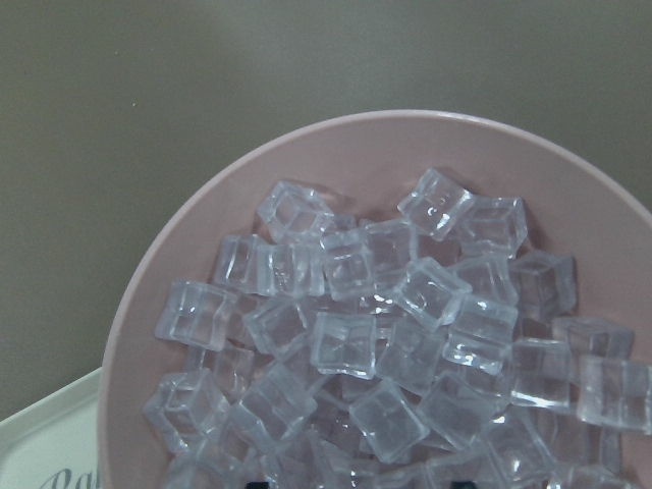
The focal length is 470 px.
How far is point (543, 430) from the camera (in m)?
0.178
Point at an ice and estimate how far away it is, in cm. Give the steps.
Location: (438, 203)
Opposite edges: (417, 226), (453, 182)
Size in the image = √((453 - 417)² + (226 - 182)²) = 57 px
True size ≈ 2.4 cm
Depth = focal length · true size / size in the image = 470 · 2.4 / 57 = 19.8 cm
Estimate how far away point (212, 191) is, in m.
0.186
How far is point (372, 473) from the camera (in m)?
0.180
